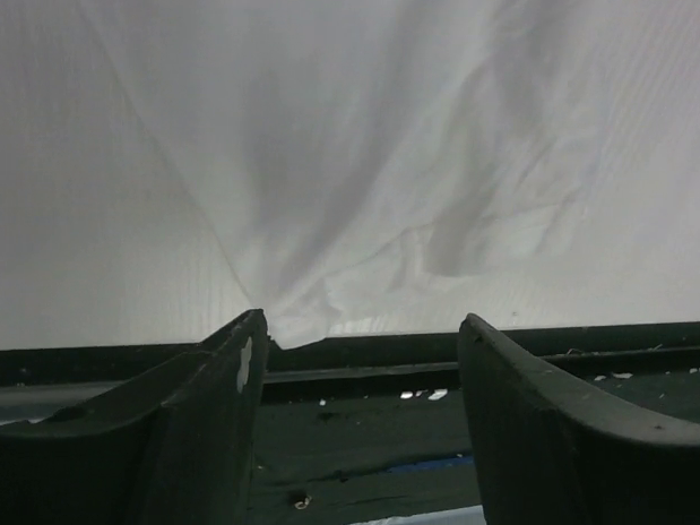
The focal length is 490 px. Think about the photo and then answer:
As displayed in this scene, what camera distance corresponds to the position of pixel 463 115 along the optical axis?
17.0 centimetres

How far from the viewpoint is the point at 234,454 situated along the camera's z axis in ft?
0.379

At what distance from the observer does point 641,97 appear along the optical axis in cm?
18.3

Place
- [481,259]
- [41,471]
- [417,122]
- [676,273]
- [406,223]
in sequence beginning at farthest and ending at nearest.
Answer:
[676,273]
[481,259]
[406,223]
[417,122]
[41,471]

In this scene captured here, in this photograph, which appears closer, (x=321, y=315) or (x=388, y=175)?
(x=388, y=175)

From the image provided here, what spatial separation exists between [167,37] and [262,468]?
0.209 m

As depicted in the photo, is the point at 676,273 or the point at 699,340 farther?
the point at 699,340

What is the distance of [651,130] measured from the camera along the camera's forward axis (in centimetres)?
19.3

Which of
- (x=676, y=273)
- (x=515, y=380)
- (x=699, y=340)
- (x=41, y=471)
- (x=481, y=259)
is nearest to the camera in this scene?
(x=41, y=471)

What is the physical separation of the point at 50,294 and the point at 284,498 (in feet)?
0.555

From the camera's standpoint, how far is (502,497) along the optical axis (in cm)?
10.1

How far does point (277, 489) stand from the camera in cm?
26.6

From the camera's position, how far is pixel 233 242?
17.9 cm

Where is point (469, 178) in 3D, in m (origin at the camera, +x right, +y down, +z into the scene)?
(0.046, -0.032, 0.186)

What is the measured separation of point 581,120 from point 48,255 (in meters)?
0.197

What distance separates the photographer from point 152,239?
0.171 metres

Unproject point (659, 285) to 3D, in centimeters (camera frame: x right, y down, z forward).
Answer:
(16.4, 1.2, 25.3)

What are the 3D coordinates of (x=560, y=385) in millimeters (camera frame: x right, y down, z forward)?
(39, 22, 89)

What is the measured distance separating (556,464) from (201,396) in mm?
62

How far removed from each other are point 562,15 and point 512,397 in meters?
0.130

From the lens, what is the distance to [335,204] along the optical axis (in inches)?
7.04

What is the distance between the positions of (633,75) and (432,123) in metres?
0.080

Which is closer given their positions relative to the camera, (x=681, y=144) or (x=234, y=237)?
(x=234, y=237)
